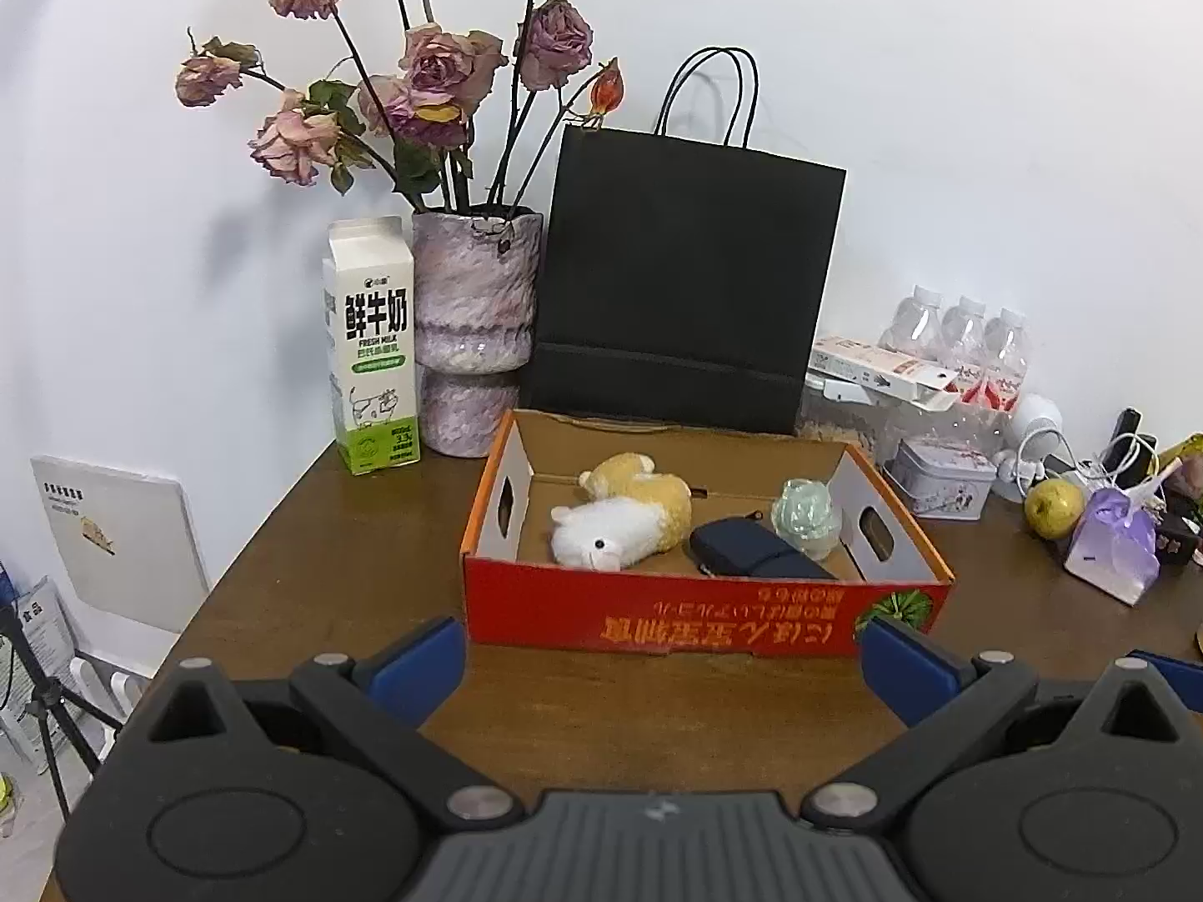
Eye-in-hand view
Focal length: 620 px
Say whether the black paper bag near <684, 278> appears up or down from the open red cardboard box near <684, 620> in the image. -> Up.
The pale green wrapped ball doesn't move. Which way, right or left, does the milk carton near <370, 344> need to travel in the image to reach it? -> Right.
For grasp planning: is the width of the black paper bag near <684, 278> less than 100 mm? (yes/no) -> No.
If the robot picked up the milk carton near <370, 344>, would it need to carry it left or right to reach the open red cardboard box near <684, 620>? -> Right.
